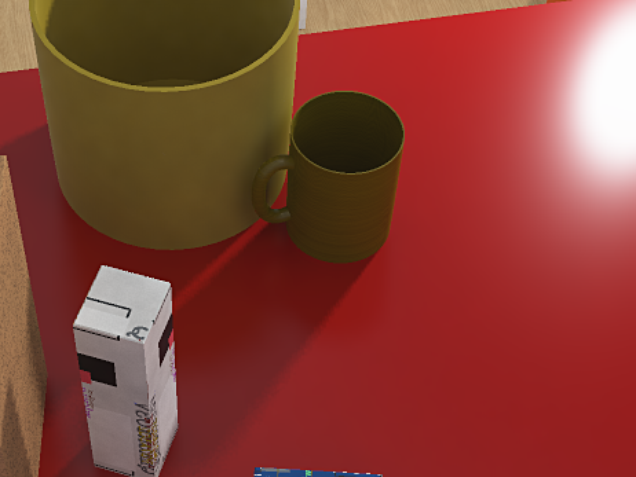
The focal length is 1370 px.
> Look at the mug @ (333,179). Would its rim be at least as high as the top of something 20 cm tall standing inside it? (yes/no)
no
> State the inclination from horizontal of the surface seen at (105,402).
90°
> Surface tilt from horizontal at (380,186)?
90°
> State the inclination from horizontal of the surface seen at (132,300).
0°
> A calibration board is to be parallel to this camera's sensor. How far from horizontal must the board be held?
39°
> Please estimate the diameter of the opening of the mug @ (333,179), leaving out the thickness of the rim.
7 cm
